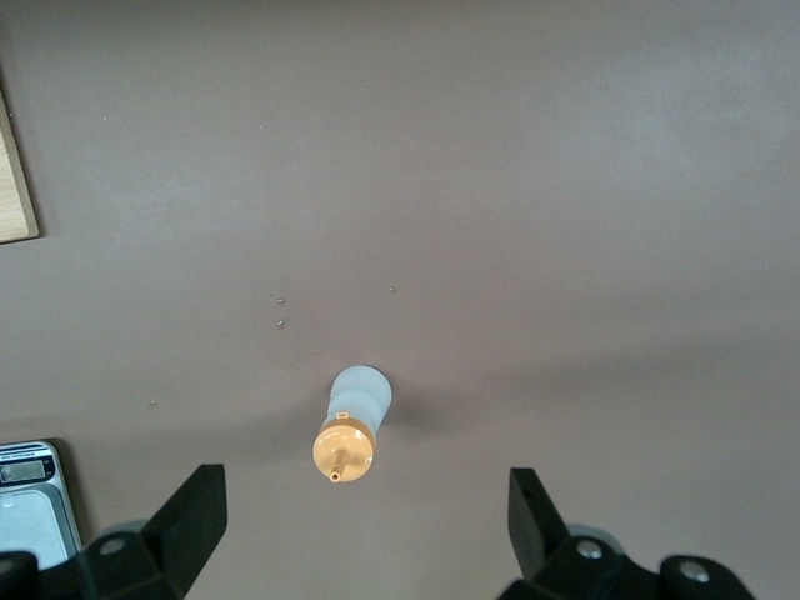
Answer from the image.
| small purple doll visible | No |
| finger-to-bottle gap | 26.6 centimetres |
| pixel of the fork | Not in the image |
